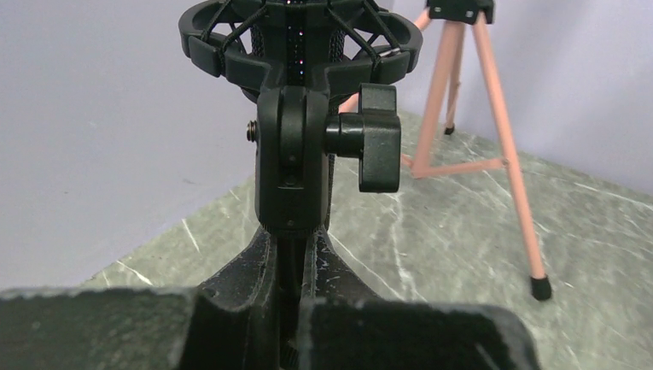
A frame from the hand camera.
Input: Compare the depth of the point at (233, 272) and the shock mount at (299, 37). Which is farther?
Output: shock mount at (299, 37)
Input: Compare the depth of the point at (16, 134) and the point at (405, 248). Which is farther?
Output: point at (405, 248)
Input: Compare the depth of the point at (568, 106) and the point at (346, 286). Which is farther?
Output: point at (568, 106)
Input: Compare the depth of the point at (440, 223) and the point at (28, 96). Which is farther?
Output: point at (440, 223)
